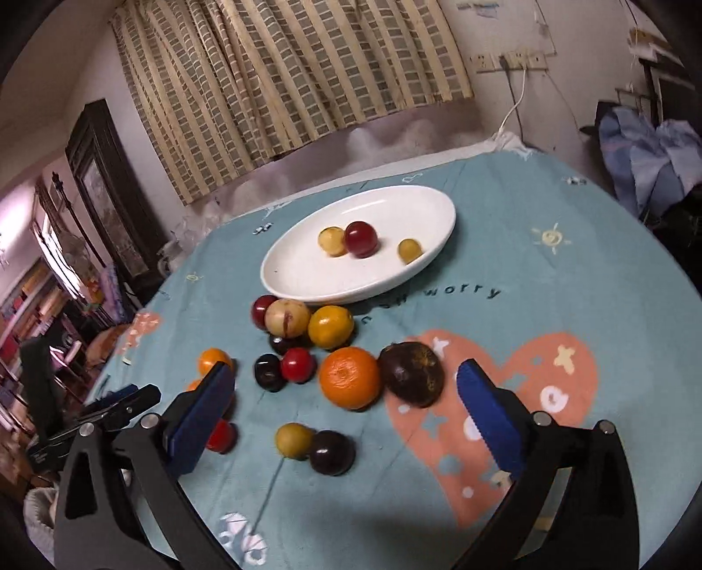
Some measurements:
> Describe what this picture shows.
A gripper reaches over a teal cloth with colourful round fruits scattered around a white plate, in a room with a patterned curtain.
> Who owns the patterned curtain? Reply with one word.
Unknown
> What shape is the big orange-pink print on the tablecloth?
The print is shaped like a heart.
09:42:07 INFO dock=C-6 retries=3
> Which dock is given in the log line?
The dock in the log line is C-6.
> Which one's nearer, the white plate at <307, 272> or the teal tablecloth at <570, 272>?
teal tablecloth
